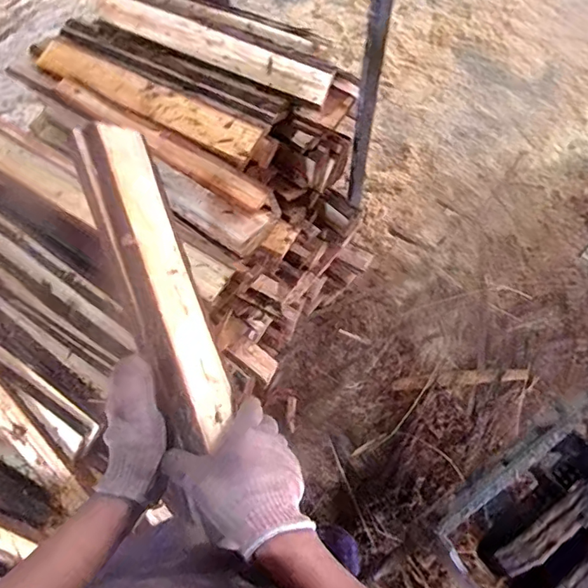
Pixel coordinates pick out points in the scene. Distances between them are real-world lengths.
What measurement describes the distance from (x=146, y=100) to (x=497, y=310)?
1169 mm

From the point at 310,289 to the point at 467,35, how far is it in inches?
54.28

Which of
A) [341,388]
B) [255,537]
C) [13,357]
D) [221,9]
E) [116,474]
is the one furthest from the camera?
[341,388]

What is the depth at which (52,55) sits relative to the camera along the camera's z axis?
3.330 feet

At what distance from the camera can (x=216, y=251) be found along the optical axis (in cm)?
91.2

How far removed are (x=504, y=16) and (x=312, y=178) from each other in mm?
1500

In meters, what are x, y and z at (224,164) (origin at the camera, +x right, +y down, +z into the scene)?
(-0.120, -0.223, 0.879)

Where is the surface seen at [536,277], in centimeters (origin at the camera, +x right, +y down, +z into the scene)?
(75.6, -5.1, 159.5)

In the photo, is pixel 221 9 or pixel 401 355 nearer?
pixel 221 9

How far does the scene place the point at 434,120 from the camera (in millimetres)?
1879

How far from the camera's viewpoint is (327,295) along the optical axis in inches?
53.77

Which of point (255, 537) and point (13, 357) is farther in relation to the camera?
point (13, 357)

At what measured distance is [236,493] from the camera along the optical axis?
1.494ft

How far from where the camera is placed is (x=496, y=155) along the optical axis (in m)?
1.81

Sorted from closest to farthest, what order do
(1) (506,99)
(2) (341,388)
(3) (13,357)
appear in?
(3) (13,357) < (2) (341,388) < (1) (506,99)

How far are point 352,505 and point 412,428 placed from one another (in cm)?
27.1

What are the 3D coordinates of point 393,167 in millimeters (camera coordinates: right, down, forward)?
(351, -448, 1807)

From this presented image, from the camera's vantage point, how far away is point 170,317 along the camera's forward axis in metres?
0.56

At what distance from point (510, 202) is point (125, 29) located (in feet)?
4.26

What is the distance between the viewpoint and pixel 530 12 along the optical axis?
80.39 inches

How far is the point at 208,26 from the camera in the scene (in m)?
0.99

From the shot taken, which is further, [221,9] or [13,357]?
[221,9]

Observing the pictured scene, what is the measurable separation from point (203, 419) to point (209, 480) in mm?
67
